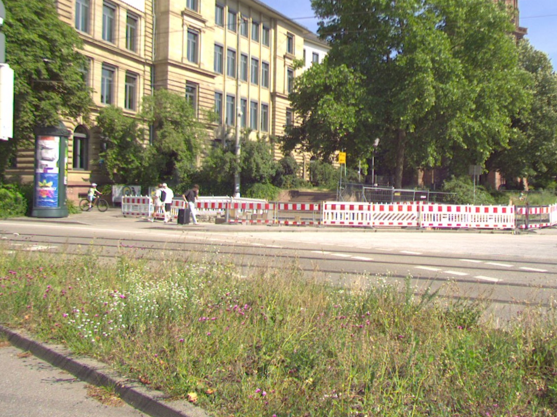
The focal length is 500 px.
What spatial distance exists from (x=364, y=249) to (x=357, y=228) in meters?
8.85

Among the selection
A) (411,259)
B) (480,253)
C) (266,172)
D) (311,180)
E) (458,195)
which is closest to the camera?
(411,259)

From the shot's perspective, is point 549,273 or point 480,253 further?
point 480,253

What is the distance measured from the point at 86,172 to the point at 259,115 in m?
20.0

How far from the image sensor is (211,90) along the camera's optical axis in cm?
4387

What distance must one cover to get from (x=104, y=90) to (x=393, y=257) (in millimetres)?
31228

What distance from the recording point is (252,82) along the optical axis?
49.9 metres

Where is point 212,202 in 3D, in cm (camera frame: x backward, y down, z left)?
(-2757, -34, 354)

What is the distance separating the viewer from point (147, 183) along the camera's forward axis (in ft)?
111

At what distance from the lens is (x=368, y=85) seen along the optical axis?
116 feet

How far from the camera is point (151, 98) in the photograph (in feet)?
109

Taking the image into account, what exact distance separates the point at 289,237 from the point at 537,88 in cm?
3080

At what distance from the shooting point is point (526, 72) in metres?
39.4

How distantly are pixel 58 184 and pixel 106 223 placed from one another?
3598mm

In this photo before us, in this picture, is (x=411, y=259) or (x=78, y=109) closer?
(x=411, y=259)

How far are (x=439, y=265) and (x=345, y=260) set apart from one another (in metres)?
1.99

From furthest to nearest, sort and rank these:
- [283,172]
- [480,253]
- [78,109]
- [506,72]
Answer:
[283,172]
[506,72]
[78,109]
[480,253]

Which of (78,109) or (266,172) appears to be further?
(266,172)

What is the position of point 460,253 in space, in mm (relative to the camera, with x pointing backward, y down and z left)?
(-12135, 1099, -4544)

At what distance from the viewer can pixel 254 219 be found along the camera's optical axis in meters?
25.4

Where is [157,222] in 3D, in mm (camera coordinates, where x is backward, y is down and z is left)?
(-23564, 629, 5574)

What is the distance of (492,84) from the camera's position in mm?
33596

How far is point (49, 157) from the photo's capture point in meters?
25.4
